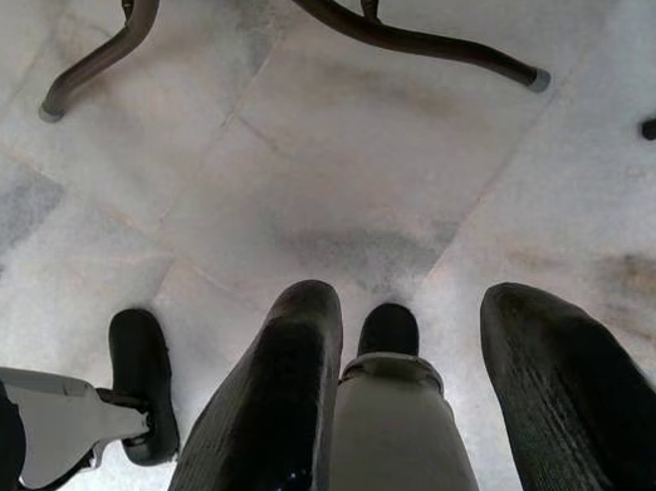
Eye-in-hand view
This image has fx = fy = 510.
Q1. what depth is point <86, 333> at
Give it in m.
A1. 0.664 meters.

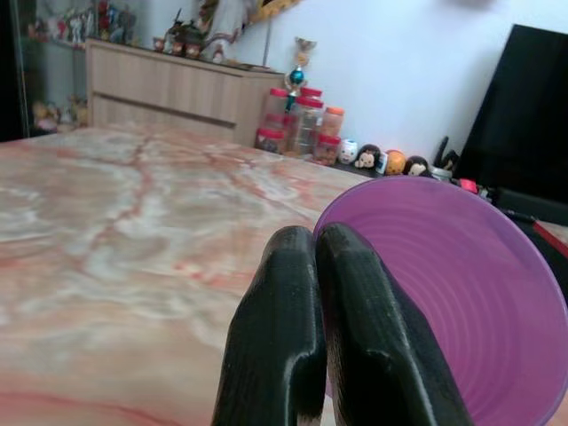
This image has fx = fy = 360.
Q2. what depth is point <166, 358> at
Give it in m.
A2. 0.263 meters.

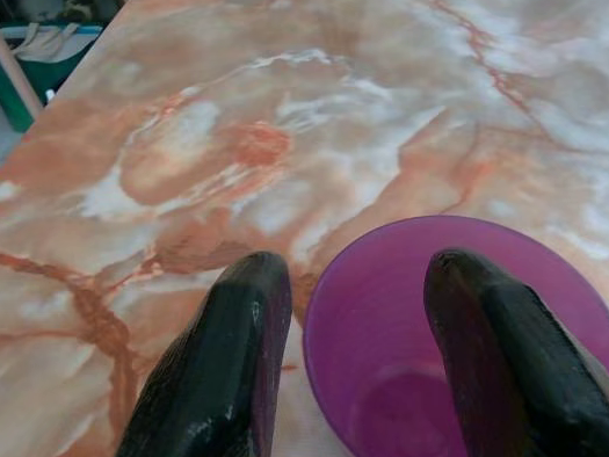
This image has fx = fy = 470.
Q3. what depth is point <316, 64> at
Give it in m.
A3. 0.352 meters.

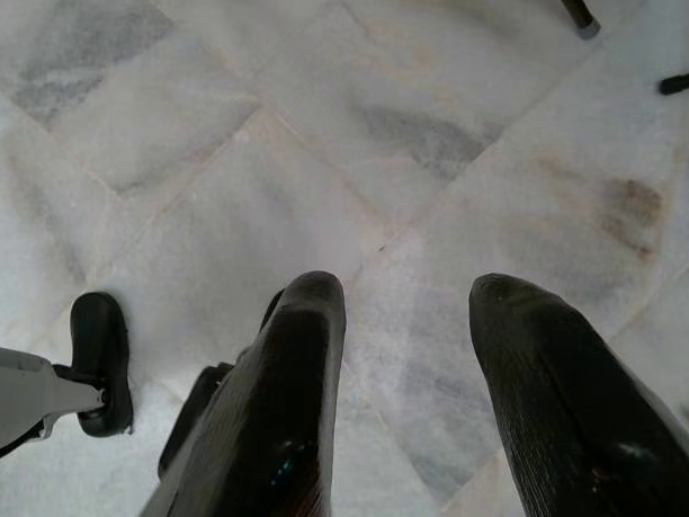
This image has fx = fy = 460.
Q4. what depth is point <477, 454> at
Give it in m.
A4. 0.641 meters.

